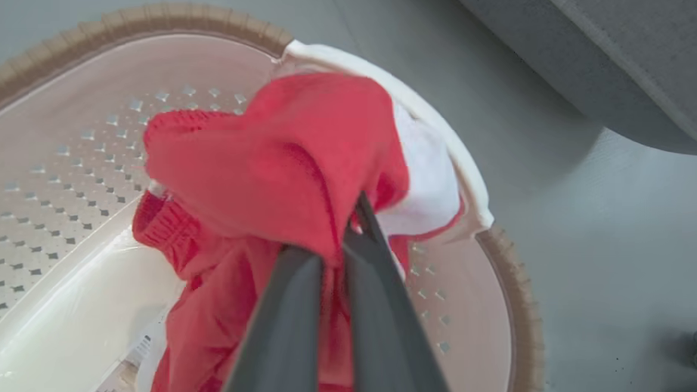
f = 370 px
1. What's the camera's distance to the cream perforated plastic basket at pixel x=10, y=203 (m)? Answer in JSON.
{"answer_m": 0.164}
2. how far away is point x=135, y=16 from the camera in this shot
In m, please. Answer in JSON.
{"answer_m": 0.135}
3. Range to point x=664, y=153 (m)? Answer in JSON.
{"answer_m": 0.417}
4. Which of these two is further from the camera: point x=444, y=45, point x=470, y=244? Answer in JSON.
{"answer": "point x=444, y=45"}
